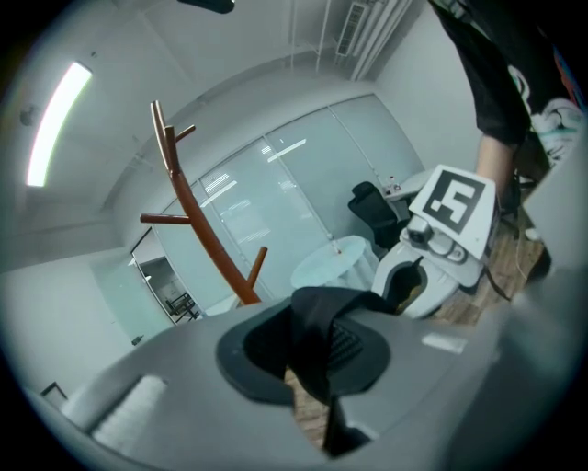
Input: please estimate depth for point 405,175
Answer in feet. Answer in a sentence.
Output: I'd estimate 6.0 ft.
Input: Estimate the true distance between point 245,258 and point 302,155. Answer in feet. Answer in a sentence.
Output: I'd say 5.3 ft.
Input: Point 181,292 is how far from the camera in feet? Tell me briefly.
Output: Maybe 8.4 ft.
Input: Is point 283,273 more distant from the camera than 10 ft?
Output: no
Input: What's the 3D distance point 201,308 to point 405,175 in feet? Tell me briefly.
Output: Straight line: 12.9 ft.
Input: Point 301,150 — depth in feet? Tell me briefly.
Output: Around 5.7 ft.
Input: How far does point 201,308 lie from the point of view of this shot in feet? Tell me briefly.
Output: Roughly 5.9 ft.
